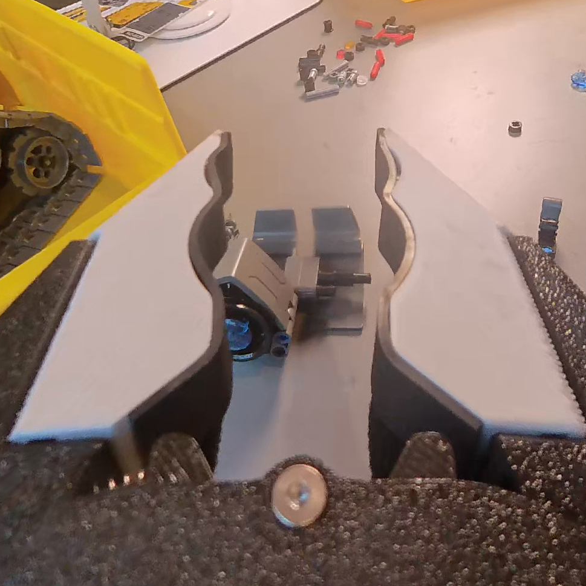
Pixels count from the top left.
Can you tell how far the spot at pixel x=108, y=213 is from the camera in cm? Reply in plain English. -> The depth is 21.6 cm.
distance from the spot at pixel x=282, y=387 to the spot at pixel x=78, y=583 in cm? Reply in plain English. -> Somewhere around 16.2 cm.
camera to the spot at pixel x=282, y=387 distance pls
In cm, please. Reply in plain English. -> Roughly 21.4 cm from the viewpoint.
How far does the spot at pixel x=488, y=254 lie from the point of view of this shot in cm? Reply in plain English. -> Depth: 8.9 cm.
